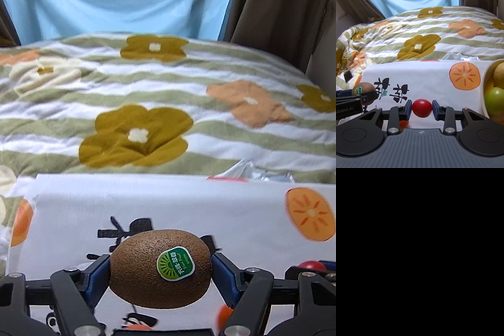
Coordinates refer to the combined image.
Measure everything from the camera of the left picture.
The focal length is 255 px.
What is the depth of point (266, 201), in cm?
29.9
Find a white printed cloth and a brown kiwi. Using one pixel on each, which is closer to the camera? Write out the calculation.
White printed cloth: at (201, 204), depth ≈ 28.6 cm
Brown kiwi: at (161, 269), depth ≈ 12.6 cm
Depths: 12.6 < 28.6
Closer: brown kiwi
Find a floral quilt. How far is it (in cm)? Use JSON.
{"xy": [133, 102], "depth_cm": 68.8}
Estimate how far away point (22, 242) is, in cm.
23.0
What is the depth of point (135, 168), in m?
0.54
